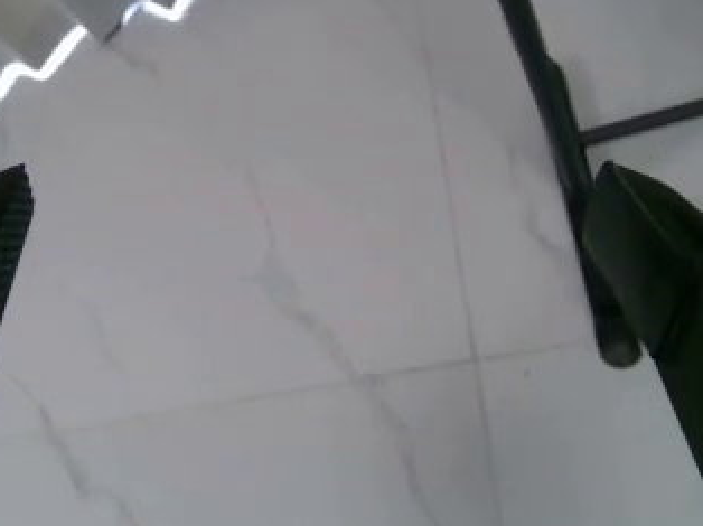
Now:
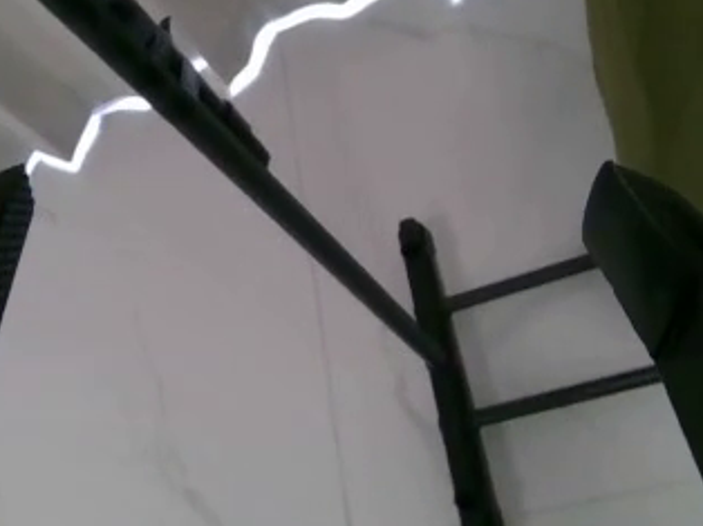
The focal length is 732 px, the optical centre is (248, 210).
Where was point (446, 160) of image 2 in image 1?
[585, 8]
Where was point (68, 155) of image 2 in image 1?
[169, 3]
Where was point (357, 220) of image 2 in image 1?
[485, 65]
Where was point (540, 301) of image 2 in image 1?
[686, 136]
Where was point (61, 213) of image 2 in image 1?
[161, 63]
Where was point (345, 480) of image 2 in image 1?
[470, 299]
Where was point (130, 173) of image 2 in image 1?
[238, 26]
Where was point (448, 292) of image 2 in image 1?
[582, 127]
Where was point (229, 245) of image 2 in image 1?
[346, 89]
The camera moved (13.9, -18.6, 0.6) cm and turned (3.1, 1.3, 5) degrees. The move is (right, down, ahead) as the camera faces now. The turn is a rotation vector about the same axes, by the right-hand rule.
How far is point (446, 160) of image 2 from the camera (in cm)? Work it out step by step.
Same point in image 1: (585, 8)
Lens distortion: small
Without the rotation = (585, 8) rotated by (-3.1, -1.3, -5) degrees = (544, 25)
Parallax in y = 25 - 160 = -135 px
Pixels from centre = 25 - 210 = -185 px
Depth = (focal length * move down - pixels from centre * move ahead) / parallax = (732 * (-18.6) - (-185) * 0.6) / (-135) = (-13615.2 - (-111)) / (-135) = -13504.2 / (-135) = 100.0 cm
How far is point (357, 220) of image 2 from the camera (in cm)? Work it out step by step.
Same point in image 1: (485, 65)
Lens distortion: small
Without the rotation = (485, 65) rotated by (-3.1, -1.3, -5) degrees = (453, 88)
Parallax in y = 88 - 220 = -132 px
Pixels from centre = 88 - 210 = -122 px
Depth = (focal length * move down - pixels from centre * move ahead) / parallax = (732 * (-18.6) - (-122) * 0.6) / (-132) = (-13615.2 - (-73.2)) / (-132) = -13542 / (-132) = 102.6 cm
